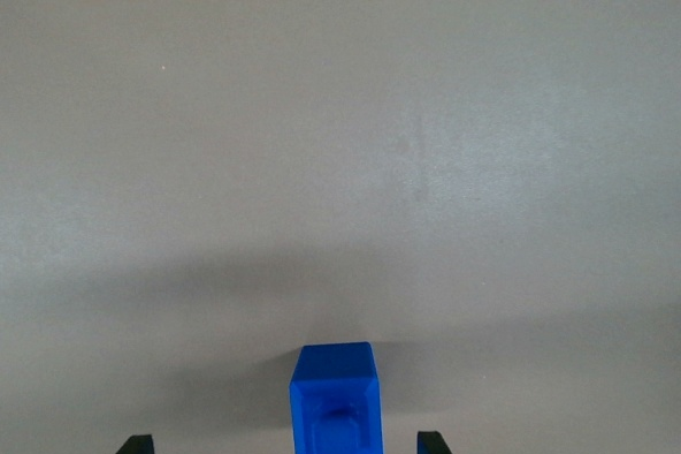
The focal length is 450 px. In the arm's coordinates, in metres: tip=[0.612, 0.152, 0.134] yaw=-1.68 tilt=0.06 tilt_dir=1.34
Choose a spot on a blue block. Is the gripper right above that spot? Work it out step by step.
Blue block: pixel (334, 385)
Spot straight below the gripper: (318, 332)
Error right in the image ~ 0.012 m
Error up in the image ~ -0.012 m
Image right, in the arm's axes = (cos(yaw), sin(yaw)) = (cos(-1.68), sin(-1.68)) = (-0.109, -0.994)
Image up, in the arm's axes = (-sin(yaw), cos(yaw)) = (0.994, -0.109)
Move = error right * image right + error up * image up = 0.012 * (-0.109, -0.994) + (-0.012) * (0.994, -0.109) = (-0.013, -0.011) m
Goal = tip + move = (0.612, 0.152) + (-0.013, -0.011) = (0.599, 0.141) m
Length of the move = sqrt((-0.013)**2 + (-0.011)**2) = 0.017 m
Lined up (within 0.02 m)? 0.017 < 0.02, so yes
